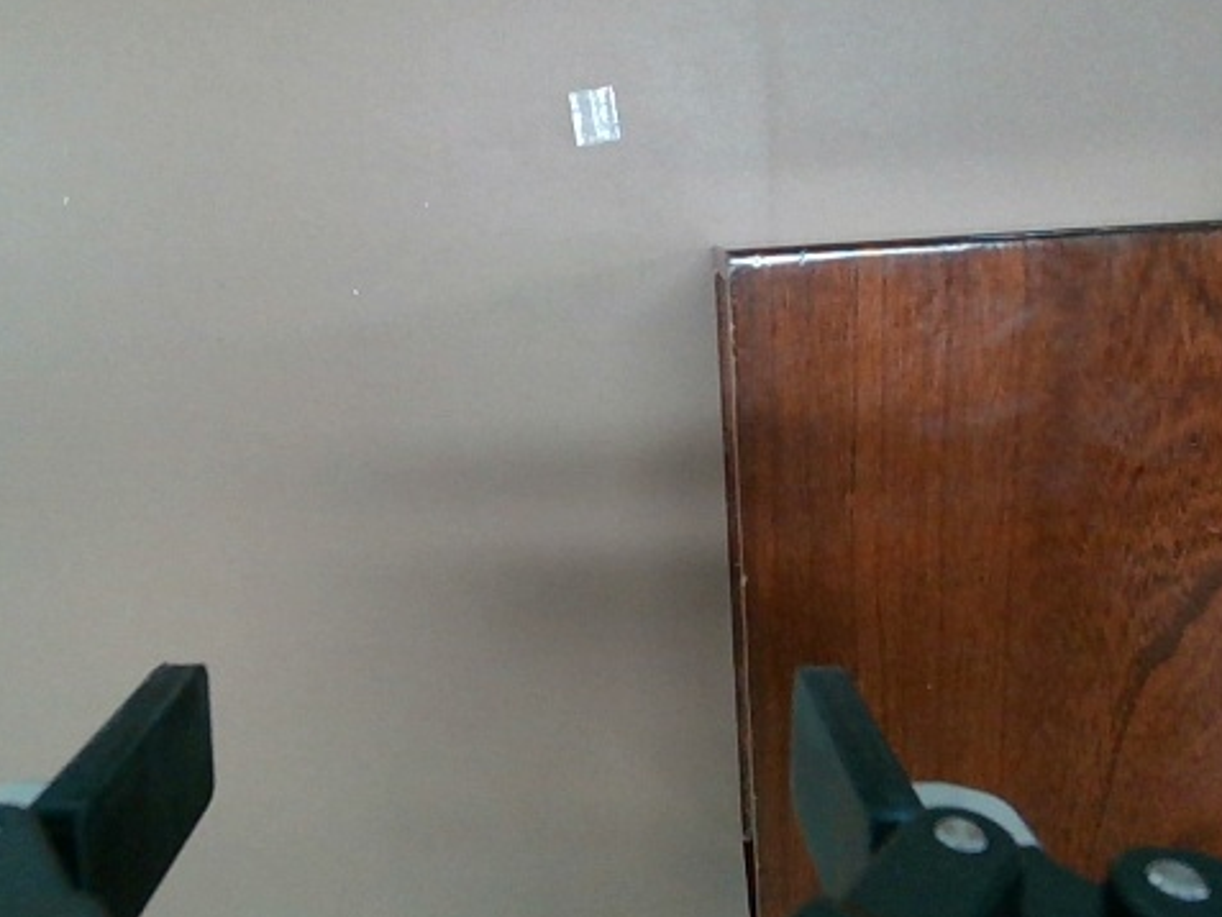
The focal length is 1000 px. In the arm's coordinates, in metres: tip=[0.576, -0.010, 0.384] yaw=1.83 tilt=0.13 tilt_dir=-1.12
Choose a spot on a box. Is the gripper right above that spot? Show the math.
Box: at (1054, 551)
Spot straight below the gripper: (635, 364)
Offset right in the image ~ 0.151 m
Offset up in the image ~ -0.033 m
Image right, in the arm's axes = (cos(yaw), sin(yaw)) = (cos(1.83), sin(1.83)) = (-0.256, 0.967)
Image up, in the arm's axes = (-sin(yaw), cos(yaw)) = (-0.967, -0.256)
Move = offset right * image right + offset up * image up = 0.151 * (-0.256, 0.967) + (-0.033) * (-0.967, -0.256) = (-0.007, 0.154) m
New position = tip + move = (0.576, -0.010) + (-0.007, 0.154) = (0.569, 0.144) m
Length of the move = sqrt((-0.007)**2 + 0.154**2) = 0.154 m
Lined up (within 0.02 m)? 0.154 >= 0.02, so no
